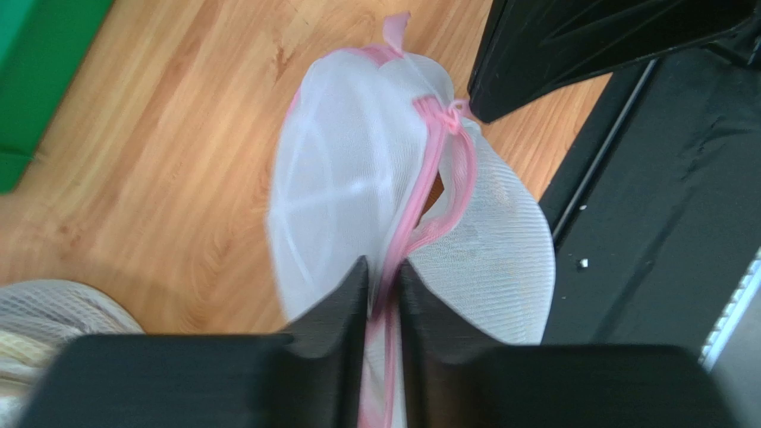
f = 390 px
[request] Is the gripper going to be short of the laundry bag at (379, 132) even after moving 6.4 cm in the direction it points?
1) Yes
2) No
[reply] 2)
